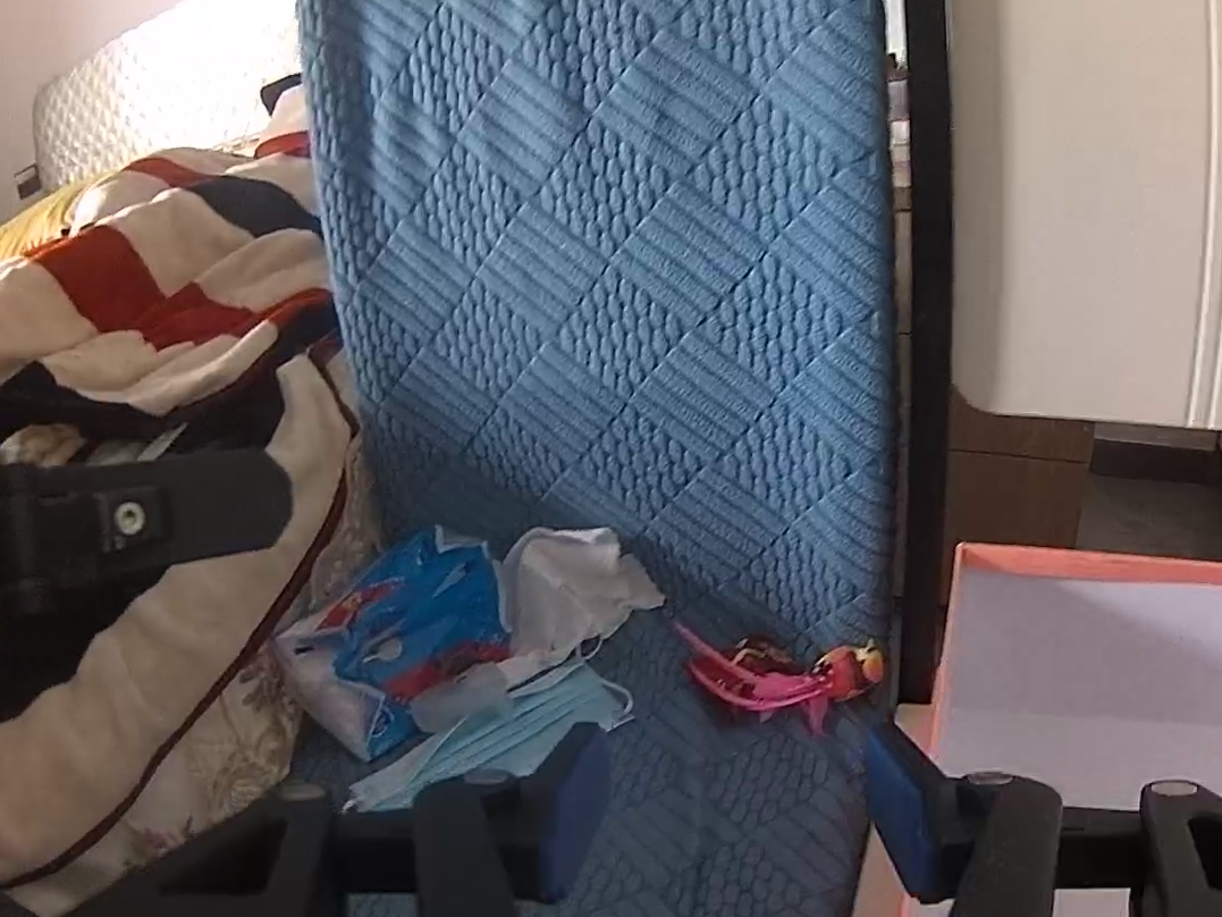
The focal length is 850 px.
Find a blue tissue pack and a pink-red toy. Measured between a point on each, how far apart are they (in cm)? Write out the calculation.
Blue tissue pack: at (405, 636), depth ≈ 51.1 cm
Pink-red toy: at (776, 681), depth ≈ 48.0 cm
Offset in the image plane ≈ 23.6 cm
Depth offset = 51.1 − 48.0 = 3.1 cm
Total distance = √(offset in the image plane² + depth offset²) = √(23.6² + 3.1²) = 23.8 cm
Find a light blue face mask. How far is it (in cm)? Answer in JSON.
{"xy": [506, 732], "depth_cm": 49.7}
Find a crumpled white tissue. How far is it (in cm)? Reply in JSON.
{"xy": [573, 589], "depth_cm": 54.1}
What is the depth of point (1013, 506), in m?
0.94
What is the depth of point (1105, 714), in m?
0.46
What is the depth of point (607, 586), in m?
0.55
